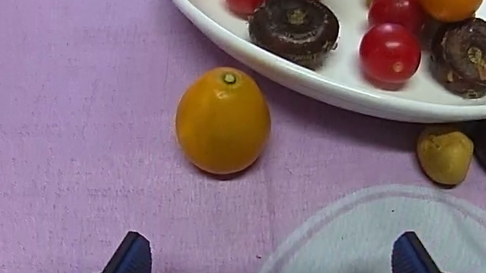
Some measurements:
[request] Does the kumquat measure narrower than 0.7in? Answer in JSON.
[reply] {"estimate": false}
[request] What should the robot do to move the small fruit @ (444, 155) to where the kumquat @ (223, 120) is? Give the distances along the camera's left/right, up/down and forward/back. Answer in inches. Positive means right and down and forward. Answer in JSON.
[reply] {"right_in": -3.6, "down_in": -0.5, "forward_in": -0.8}
